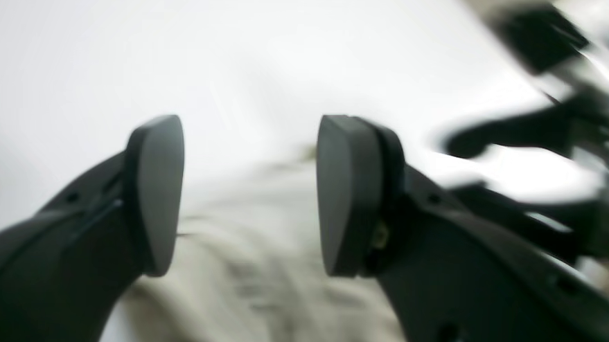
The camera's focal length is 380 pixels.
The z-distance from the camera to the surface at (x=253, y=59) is 37.4 centimeters.
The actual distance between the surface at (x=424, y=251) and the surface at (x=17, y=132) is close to 27.0 centimeters.
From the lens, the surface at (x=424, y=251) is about 8.2 centimeters away.
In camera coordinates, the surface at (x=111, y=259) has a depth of 7.9 centimeters.
